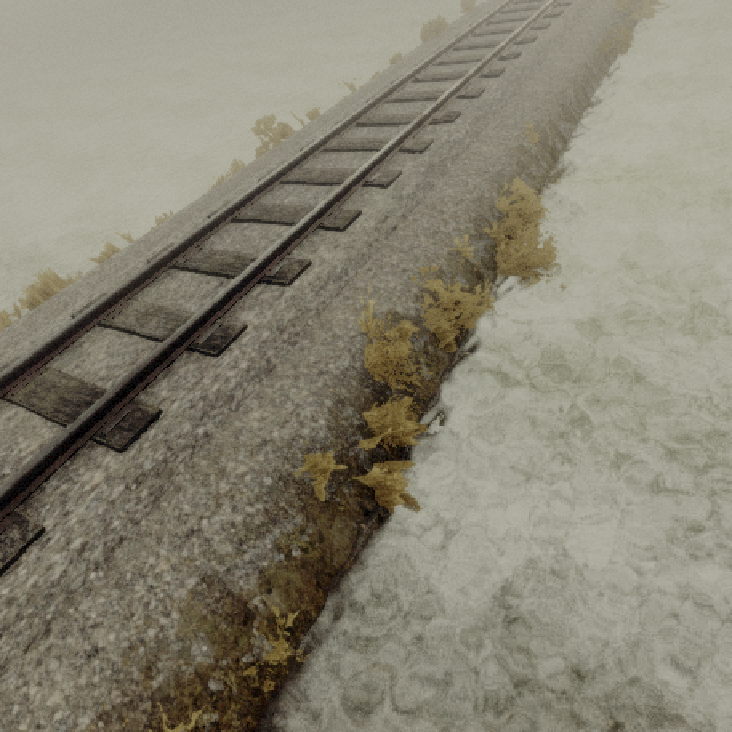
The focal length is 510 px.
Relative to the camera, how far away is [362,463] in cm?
465

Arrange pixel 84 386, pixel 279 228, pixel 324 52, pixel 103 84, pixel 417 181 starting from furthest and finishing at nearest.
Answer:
pixel 103 84
pixel 324 52
pixel 417 181
pixel 279 228
pixel 84 386

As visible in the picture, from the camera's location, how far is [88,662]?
3.16 m

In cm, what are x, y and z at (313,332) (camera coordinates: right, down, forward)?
(-61, -37, 568)

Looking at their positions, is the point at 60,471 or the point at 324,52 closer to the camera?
the point at 60,471

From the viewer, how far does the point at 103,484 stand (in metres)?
4.12

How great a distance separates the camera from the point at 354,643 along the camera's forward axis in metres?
3.80

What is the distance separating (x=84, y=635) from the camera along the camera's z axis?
3303mm

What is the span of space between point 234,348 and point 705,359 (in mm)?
5057

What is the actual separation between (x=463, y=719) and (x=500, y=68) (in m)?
12.6

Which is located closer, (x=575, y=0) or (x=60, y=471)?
(x=60, y=471)

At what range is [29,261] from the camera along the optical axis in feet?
33.4

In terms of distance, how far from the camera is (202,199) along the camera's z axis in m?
9.25

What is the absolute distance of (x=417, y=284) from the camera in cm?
623

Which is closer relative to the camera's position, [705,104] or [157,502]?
[157,502]

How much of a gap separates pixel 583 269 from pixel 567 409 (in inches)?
115

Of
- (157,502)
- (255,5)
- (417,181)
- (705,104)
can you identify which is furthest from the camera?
(255,5)

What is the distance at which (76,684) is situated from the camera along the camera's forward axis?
3.06 m

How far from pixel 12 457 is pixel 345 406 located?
3200 millimetres
